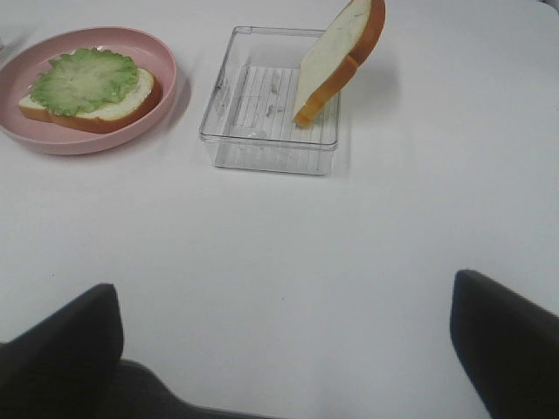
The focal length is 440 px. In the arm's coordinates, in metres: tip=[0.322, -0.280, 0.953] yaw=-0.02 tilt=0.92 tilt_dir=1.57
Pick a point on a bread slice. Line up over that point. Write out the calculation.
Bread slice: pixel (337, 60)
Where the gripper would land: (279, 402)
Error right in the picture ≈ 0.057 m
Error up in the picture ≈ 0.293 m
Picture right, in the arm's axes = (cos(yaw), sin(yaw)) = (cos(-0.02), sin(-0.02)) = (1.000, -0.020)
Picture up, in the arm's axes = (-sin(yaw), cos(yaw)) = (0.020, 1.000)
Move = error right × picture right + error up × picture up = 0.057 × (1.000, -0.020) + 0.293 × (0.020, 1.000) = (0.063, 0.292) m
Target = tip + move = (0.322, -0.280) + (0.063, 0.292) = (0.385, 0.012) m
Distance to move = √(0.063² + 0.292²) = 0.299 m
Lined up already (within 0.02 m)? 0.299 ≥ 0.02, so no
